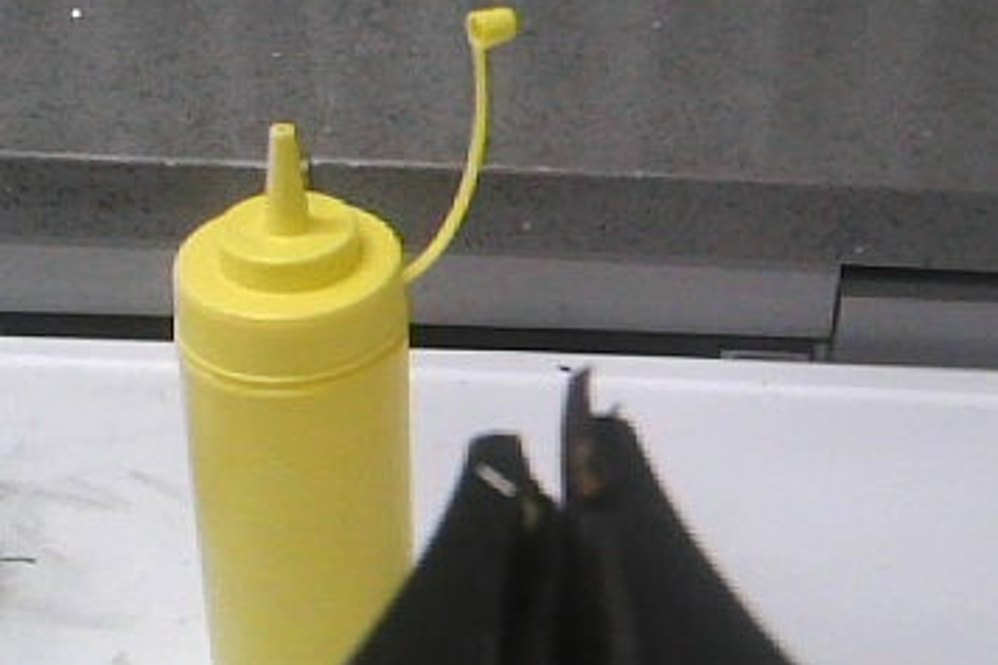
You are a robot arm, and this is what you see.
What's the remaining forward stroke to the seasoning bottle?
[A] 54 mm [B] 110 mm [C] 26 mm [D] 224 mm
[D] 224 mm
Lateral shift needed to align the end effector with the seasoning bottle?
[A] right by 66 mm [B] left by 66 mm
[B] left by 66 mm
